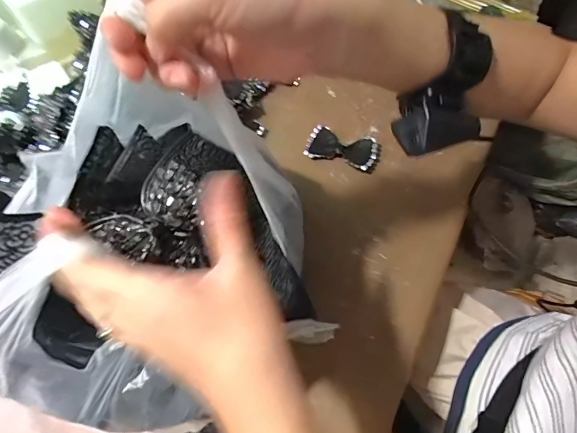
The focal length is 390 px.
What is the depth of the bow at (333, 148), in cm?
53.7
